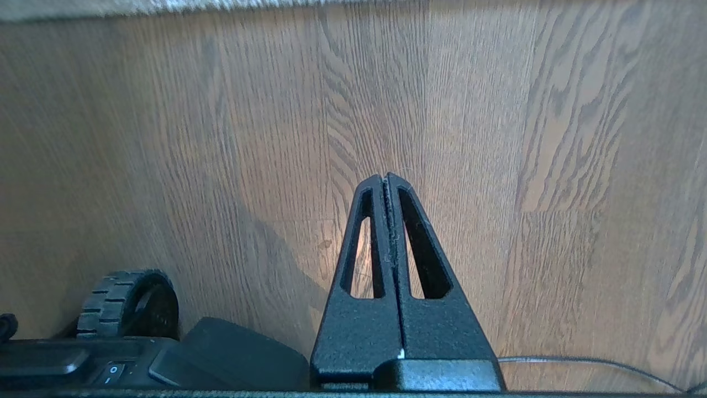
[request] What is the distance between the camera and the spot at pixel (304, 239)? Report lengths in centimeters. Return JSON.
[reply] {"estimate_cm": 51.0}
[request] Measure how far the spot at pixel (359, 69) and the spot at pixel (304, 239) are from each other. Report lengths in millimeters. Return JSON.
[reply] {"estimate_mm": 241}
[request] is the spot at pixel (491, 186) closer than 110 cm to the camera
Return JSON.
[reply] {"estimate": true}
